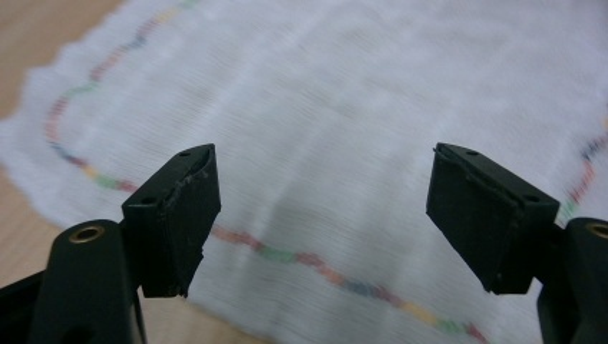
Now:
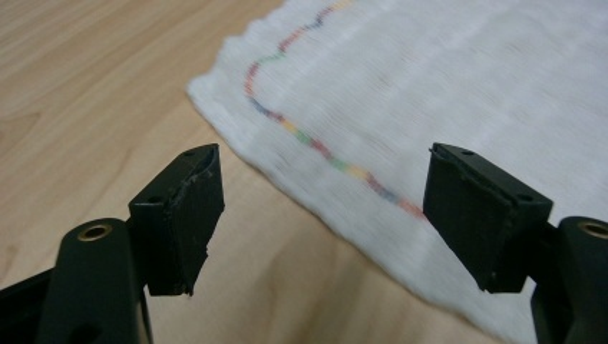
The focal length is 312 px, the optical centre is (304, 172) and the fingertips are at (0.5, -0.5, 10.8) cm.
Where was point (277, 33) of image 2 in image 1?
[92, 58]
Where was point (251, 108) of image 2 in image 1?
[53, 155]
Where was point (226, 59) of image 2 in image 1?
[29, 97]
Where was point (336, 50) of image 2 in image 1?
[152, 72]
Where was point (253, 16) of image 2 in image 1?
[64, 39]
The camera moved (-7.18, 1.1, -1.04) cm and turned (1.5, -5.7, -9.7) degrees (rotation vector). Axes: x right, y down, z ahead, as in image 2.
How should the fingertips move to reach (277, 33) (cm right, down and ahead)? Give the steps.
Same point in image 1: (92, 58)
Lens distortion: small
Corrected for the turn = (92, 58) rotated by (-1.5, 5.7, 9.7) degrees = (156, 44)
Disparity in x = 156 - 277 = -121 px
Pixels from centre = 156 - 304 = -148 px
Depth = (focal length · move right - pixels from centre · move ahead) / disparity = (312 · (-7.18) - (-148) · (-1.04)) / (-121) = (-2240.16 - 153.92) / (-121) = -2394.08 / (-121) = 19.8 cm
Right of the camera = (x - centre x) · depth / focal length = (277 - 304) · 19.8 / 312 = -1.7 cm
Down from the camera = (y - centre y) · depth / focal length = (33 - 172) · 19.8 / 312 = -8.8 cm
From the fingertips = (right, down, depth) - fingertips = (-1.7, -8.8, 19.8) - (0.5, -0.5, 10.8) = (-2.2, -8.3, 9.0) cm
Between the fingers? no
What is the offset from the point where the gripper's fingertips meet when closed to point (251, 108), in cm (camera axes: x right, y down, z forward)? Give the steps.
Same point in image 1: (53, 155)
Lens distortion: small
Corrected for the turn = (53, 155) rotated by (-1.5, 5.7, 9.7) degrees = (106, 128)
Disparity in x = 106 - 251 = -145 px
Pixels from centre = 106 - 304 = -198 px
Depth = (focal length · move right - pixels from centre · move ahead) / disparity = (312 · (-7.18) - (-198) · (-1.04)) / (-145) = (-2240.16 - 205.92) / (-145) = -2446.08 / (-145) = 16.9 cm
Right of the camera = (x - centre x) · depth / focal length = (251 - 304) · 16.9 / 312 = -2.9 cm
Down from the camera = (y - centre y) · depth / focal length = (108 - 172) · 16.9 / 312 = -3.5 cm
From the fingertips = (right, down, depth) - fingertips = (-2.9, -3.5, 16.9) - (0.5, -0.5, 10.8) = (-3.4, -3.0, 6.1) cm
Between the fingers? no
